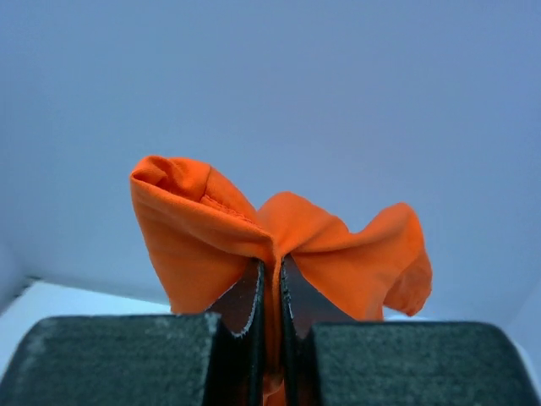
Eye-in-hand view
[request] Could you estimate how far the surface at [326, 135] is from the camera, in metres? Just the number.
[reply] 0.511
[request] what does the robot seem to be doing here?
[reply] It seems to be picking up or moving a piece of orange fabric.
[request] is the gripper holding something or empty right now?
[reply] holding something
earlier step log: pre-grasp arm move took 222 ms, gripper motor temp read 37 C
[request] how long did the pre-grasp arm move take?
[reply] The pre-grasp arm move took 222 ms.
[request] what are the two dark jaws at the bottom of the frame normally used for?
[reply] gripping and holding objects
